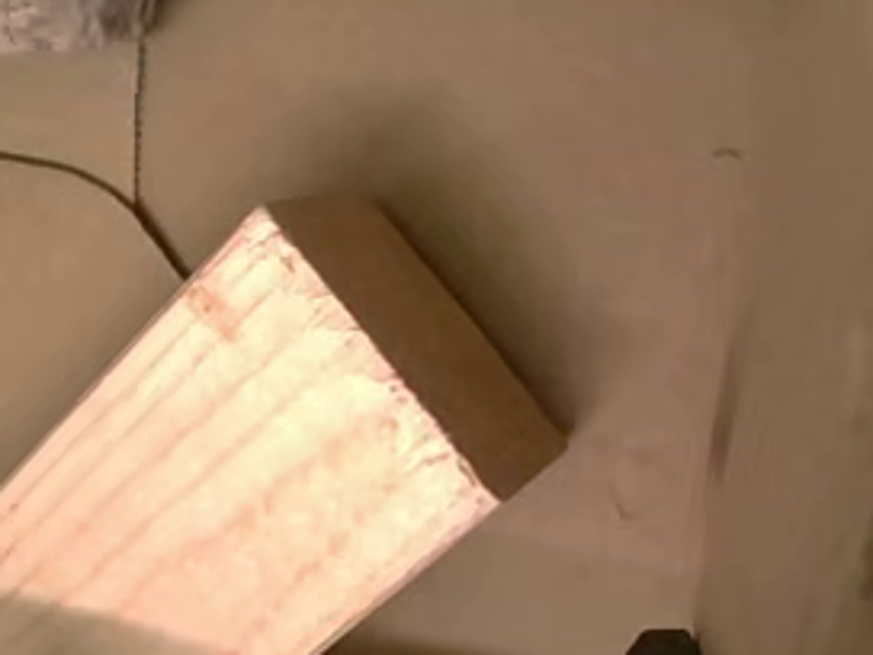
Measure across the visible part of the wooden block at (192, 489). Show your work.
Real size ≈ 5.8 cm
Edge pixels: (103, 384), (322, 644)
Apparent size = √((322 - 103)² + (644 - 384)²) = 340 px
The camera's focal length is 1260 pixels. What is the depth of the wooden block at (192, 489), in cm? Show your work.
Depth = focal length · real size / apparent size = 1260 · 5.8 / 340 = 21.5 cm
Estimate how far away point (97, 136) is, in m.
0.244
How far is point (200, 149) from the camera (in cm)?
23.9
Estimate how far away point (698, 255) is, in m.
0.219
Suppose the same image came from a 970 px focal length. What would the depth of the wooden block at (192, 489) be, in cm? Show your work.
Depth = focal length · real size / apparent size = 970 · 5.8 / 340 = 16.5 cm
